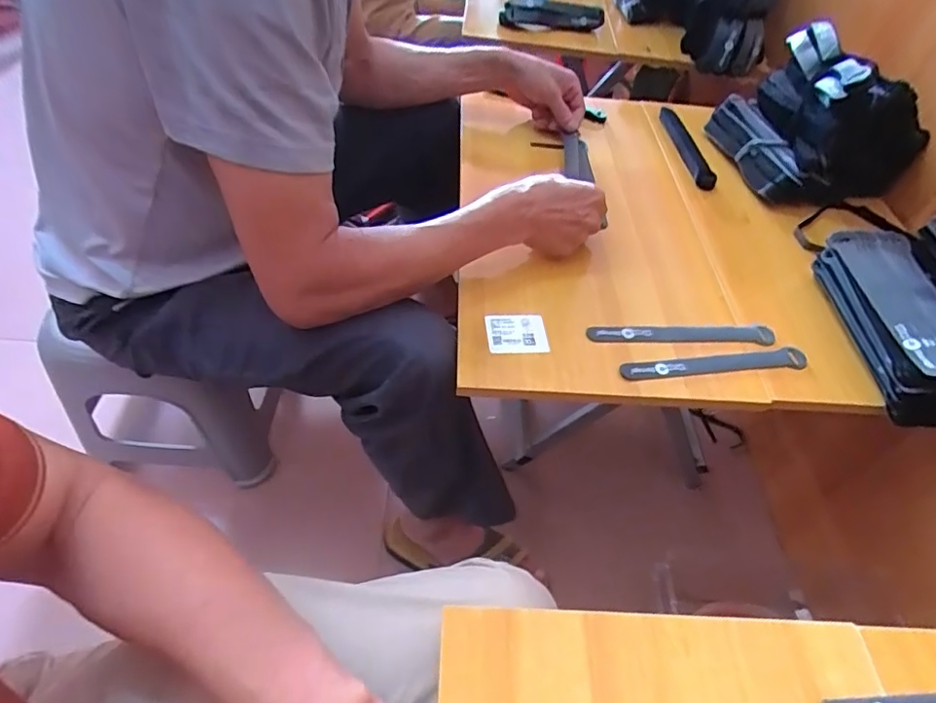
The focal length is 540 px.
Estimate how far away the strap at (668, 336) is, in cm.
56.3
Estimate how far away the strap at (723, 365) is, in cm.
54.1
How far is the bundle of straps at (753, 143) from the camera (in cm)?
78.2
